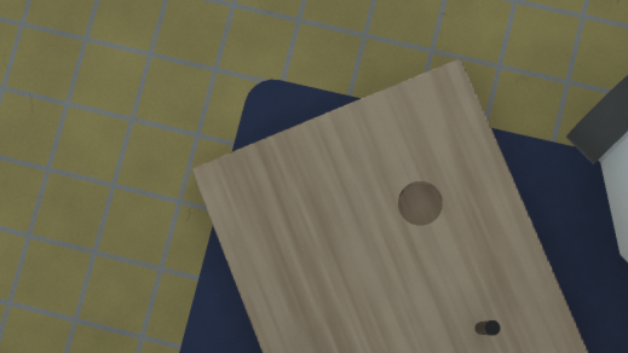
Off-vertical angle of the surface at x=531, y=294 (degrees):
90
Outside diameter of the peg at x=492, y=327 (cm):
0.4
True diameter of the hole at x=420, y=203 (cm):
1.6
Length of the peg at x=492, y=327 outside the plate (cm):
6.5
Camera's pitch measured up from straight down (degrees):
11
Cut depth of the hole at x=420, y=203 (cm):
0.6
